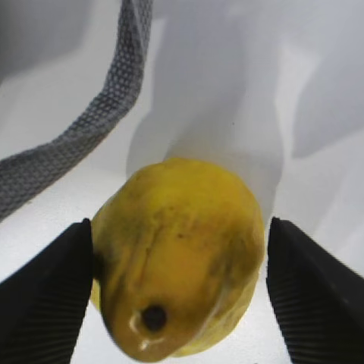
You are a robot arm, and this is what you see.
<question>How far is the pear at column 180, row 258 from the end of the gripper fingers?</question>
<answer>16 mm</answer>
